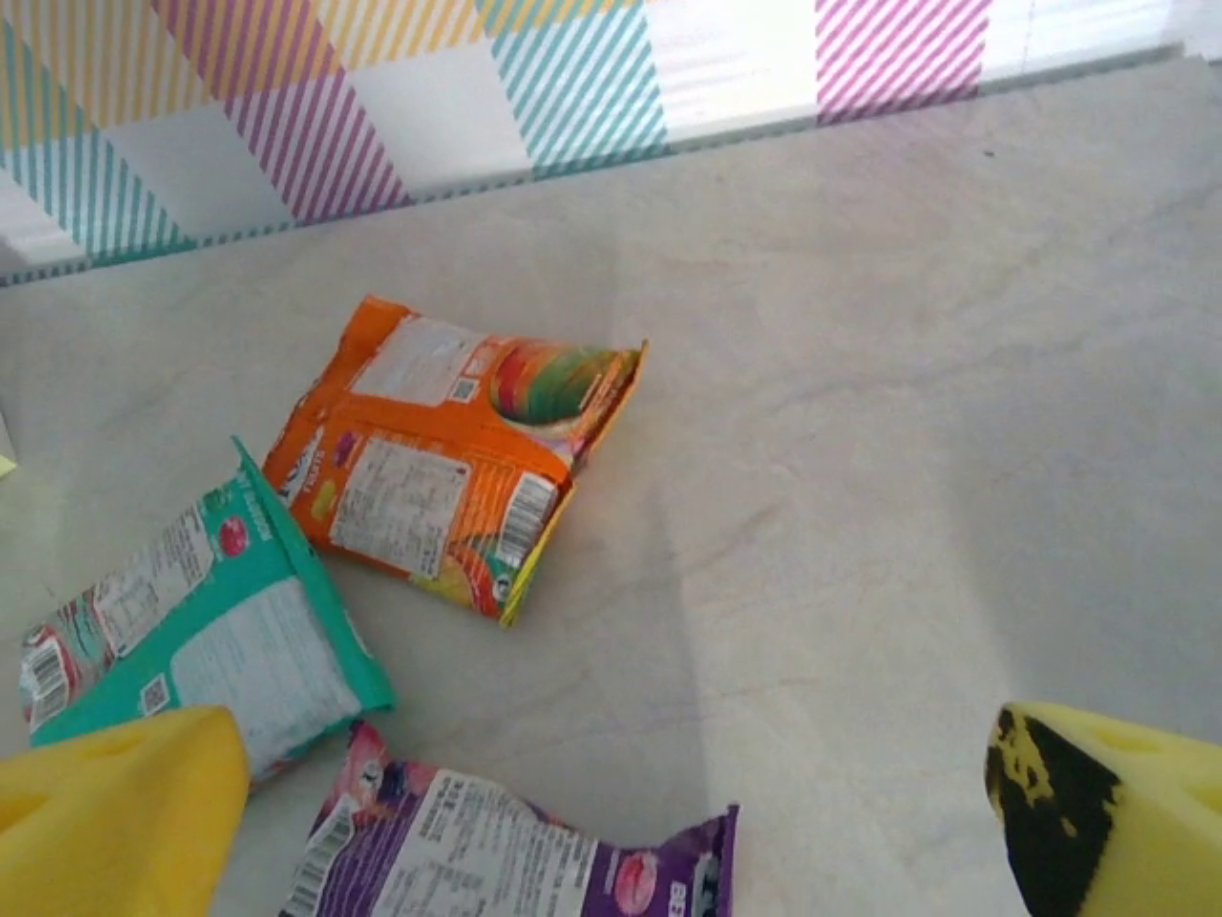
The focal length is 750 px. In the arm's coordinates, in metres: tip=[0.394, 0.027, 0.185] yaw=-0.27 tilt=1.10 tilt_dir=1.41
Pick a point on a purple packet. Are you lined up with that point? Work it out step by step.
Purple packet: pixel (413, 839)
Spot straight below the gripper: (722, 888)
Error right in the image: about -0.090 m
Error up in the image: about 0.014 m
Image right, in the arm's axes = (cos(yaw), sin(yaw)) = (cos(-0.27), sin(-0.27)) = (0.964, -0.267)
Image up, in the arm's axes = (-sin(yaw), cos(yaw)) = (0.267, 0.964)
Move = error right * image right + error up * image up = -0.090 * (0.964, -0.267) + 0.014 * (0.267, 0.964) = (-0.083, 0.038) m
New position = tip + move = (0.394, 0.027) + (-0.083, 0.038) = (0.311, 0.065) m
Distance to move = sqrt((-0.083)^2 + 0.038^2) = 0.091 m
Lined up (within 0.02 m)? 0.091 >= 0.02, so no
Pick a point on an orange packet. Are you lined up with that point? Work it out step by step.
Orange packet: pixel (430, 457)
Spot straight below the gripper: (722, 888)
Error right in the image: about -0.105 m
Error up in the image: about 0.159 m
Image right, in the arm's axes = (cos(yaw), sin(yaw)) = (cos(-0.27), sin(-0.27)) = (0.964, -0.267)
Image up, in the arm's axes = (-sin(yaw), cos(yaw)) = (0.267, 0.964)
Move = error right * image right + error up * image up = -0.105 * (0.964, -0.267) + 0.159 * (0.267, 0.964) = (-0.059, 0.181) m
New position = tip + move = (0.394, 0.027) + (-0.059, 0.181) = (0.335, 0.208) m
Distance to move = sqrt((-0.059)^2 + 0.181^2) = 0.190 m
Lined up (within 0.02 m)? 0.190 >= 0.02, so no
